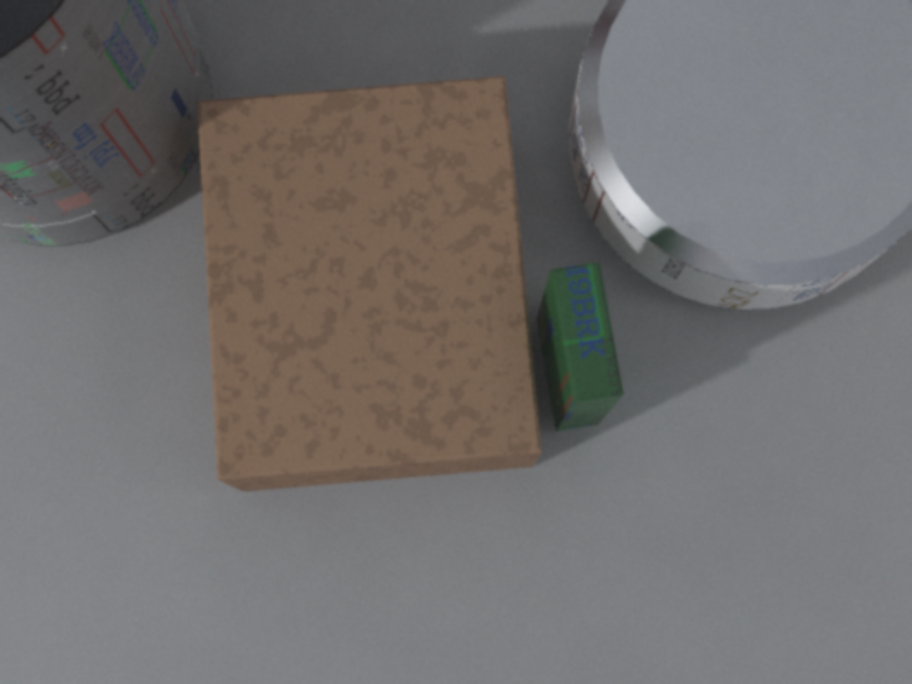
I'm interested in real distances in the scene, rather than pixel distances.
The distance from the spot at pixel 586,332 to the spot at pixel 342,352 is 5 centimeters.
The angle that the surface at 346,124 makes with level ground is 0 degrees.
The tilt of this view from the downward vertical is 10 degrees.
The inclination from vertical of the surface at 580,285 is 90 degrees.
